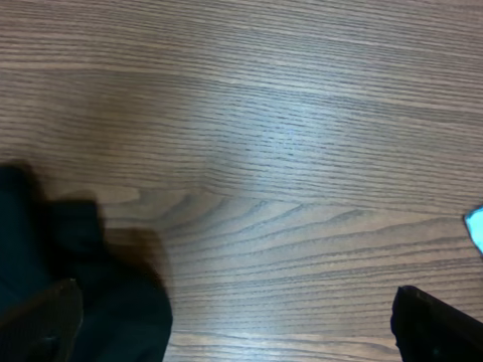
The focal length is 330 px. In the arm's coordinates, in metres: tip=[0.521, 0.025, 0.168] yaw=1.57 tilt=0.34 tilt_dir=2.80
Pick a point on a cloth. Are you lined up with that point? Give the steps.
Cloth: pixel (3, 241)
Going straight down, the gripper lands at: (212, 195)
Offset right in the image ≈ -0.145 m
Offset up in the image ≈ -0.026 m
Image right, in the arm's axes = (cos(yaw), sin(yaw)) = (cos(1.57), sin(1.57)) = (0.001, 1.000)
Image up, in the arm's axes = (-sin(yaw), cos(yaw)) = (-1.000, 0.001)
Move = offset right × image right + offset up × image up = -0.145 × (0.001, 1.000) + (-0.026) × (-1.000, 0.001) = (0.026, -0.145) m
Goal = tip + move = (0.521, 0.025) + (0.026, -0.145) = (0.547, -0.120) m
Distance to move = √(0.026² + (-0.145)²) = 0.147 m
Lined up (within 0.02 m)? 0.147 ≥ 0.02, so no
